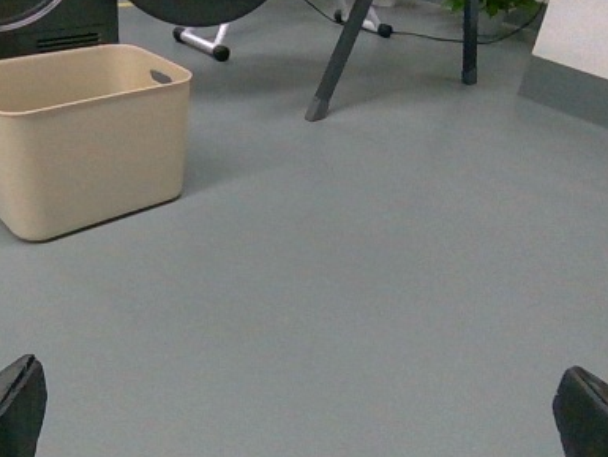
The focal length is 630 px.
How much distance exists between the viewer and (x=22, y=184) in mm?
967

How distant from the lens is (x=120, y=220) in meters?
1.15

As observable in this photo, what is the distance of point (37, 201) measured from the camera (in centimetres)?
98.8

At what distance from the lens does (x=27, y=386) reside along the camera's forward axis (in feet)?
0.29

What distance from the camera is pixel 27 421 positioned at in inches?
3.48

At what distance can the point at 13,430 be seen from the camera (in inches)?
3.26

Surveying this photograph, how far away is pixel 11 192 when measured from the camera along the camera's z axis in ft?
3.19

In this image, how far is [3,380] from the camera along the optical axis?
8.5cm
